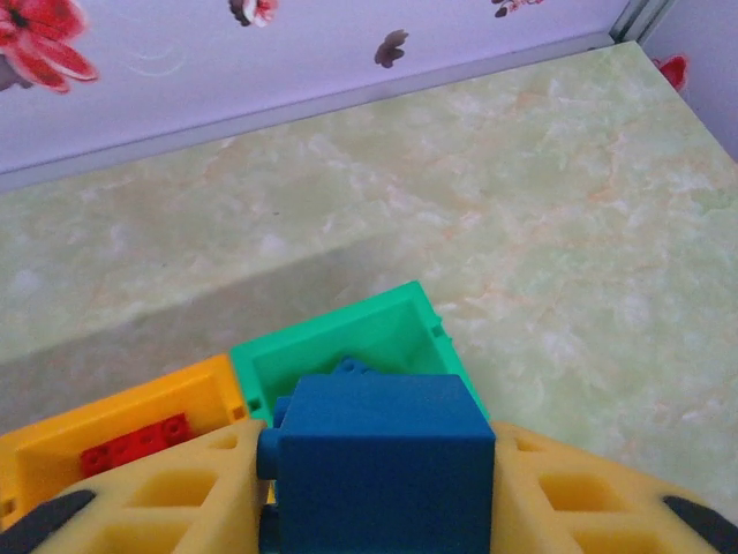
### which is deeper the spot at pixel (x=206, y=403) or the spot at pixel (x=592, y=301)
the spot at pixel (x=592, y=301)

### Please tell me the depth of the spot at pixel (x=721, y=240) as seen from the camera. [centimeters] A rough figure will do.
41 centimetres

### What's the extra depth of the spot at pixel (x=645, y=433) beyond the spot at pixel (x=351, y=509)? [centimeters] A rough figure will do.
26 centimetres

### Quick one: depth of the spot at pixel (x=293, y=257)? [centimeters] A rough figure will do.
37 centimetres

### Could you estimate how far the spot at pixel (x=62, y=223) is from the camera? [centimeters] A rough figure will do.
36 centimetres

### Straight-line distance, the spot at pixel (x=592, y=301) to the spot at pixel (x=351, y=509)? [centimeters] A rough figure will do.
36 centimetres

